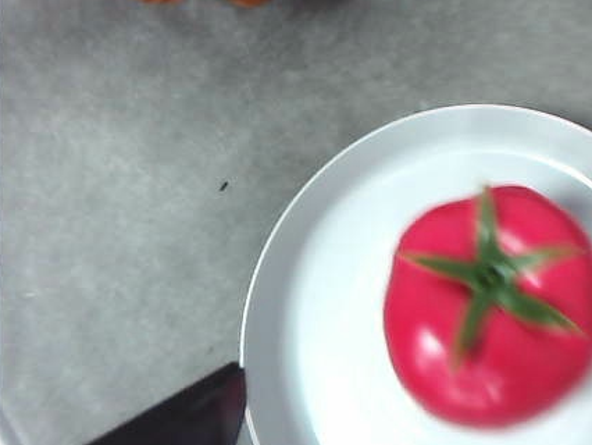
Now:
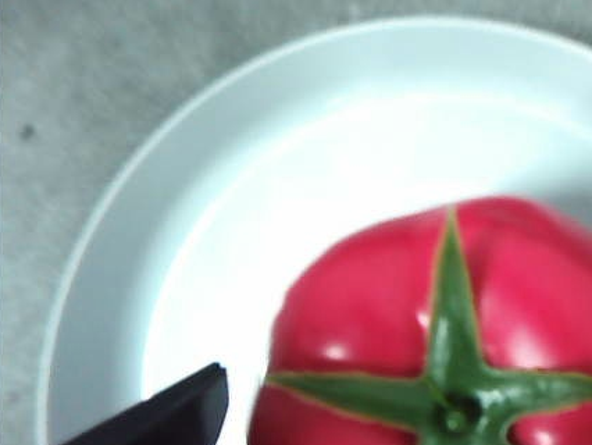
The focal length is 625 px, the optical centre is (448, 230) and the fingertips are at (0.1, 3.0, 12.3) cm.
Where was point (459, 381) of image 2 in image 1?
[491, 263]
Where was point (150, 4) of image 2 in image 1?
[301, 107]
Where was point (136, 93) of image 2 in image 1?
[293, 160]
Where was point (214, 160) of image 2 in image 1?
[344, 193]
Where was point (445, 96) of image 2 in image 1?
[478, 148]
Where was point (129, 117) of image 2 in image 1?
[288, 174]
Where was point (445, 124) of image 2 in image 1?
[478, 164]
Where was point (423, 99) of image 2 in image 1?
[465, 150]
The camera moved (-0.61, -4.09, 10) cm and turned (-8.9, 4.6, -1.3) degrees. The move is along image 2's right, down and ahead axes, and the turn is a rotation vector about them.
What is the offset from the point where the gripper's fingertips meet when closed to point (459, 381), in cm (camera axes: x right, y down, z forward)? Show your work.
In image 1: (491, 263)
Lens distortion: small
Without the rotation = (491, 263) rotated by (8.9, -4.6, 1.3) degrees = (441, 166)
Disparity in y = 166 - 381 = -215 px
Pixels from centre = 166 - 230 = -64 px
Depth = (focal length × move down - pixels from centre × move ahead) / disparity = (625 × (-4.09) - (-64) × 10) / (-215) = (-2556.25 - (-640)) / (-215) = -1916.25 / (-215) = 8.9 cm
Right of the camera = (x - centre x) × depth / focal length = (459 - 448) × 8.9 / 625 = 0.2 cm
Down from the camera = (y - centre y) × depth / focal length = (381 - 230) × 8.9 / 625 = 2.2 cm
Offset = (right, down, depth) - fingertips = (0.2, 2.2, 8.9) - (0.1, 3.0, 12.3) = (0.1, -0.8, -3.4) cm
If I closed now, would that point be between the fingertips? no
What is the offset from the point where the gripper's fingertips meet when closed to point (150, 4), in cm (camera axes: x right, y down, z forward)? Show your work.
In image 1: (301, 107)
Lens distortion: small
Without the rotation = (301, 107) rotated by (8.9, -4.6, 1.3) degrees = (243, -6)
Disparity in x = 243 - 150 = 93 px
Pixels from centre = 243 - 448 = -205 px
Depth = (focal length × move right - pixels from centre × move ahead) / disparity = (625 × (-0.61) - (-205) × 10) / 93 = (-381.25 - (-2050)) / 93 = 1668.75 / 93 = 17.9 cm
Right of the camera = (x - centre x) × depth / focal length = (150 - 448) × 17.9 / 625 = -8.5 cm
Down from the camera = (y - centre y) × depth / focal length = (4 - 230) × 17.9 / 625 = -6.5 cm
Offset = (right, down, depth) - fingertips = (-8.5, -6.5, 17.9) - (0.1, 3.0, 12.3) = (-8.6, -9.5, 5.6) cm
If I closed now, would that point be between the fingertips? no
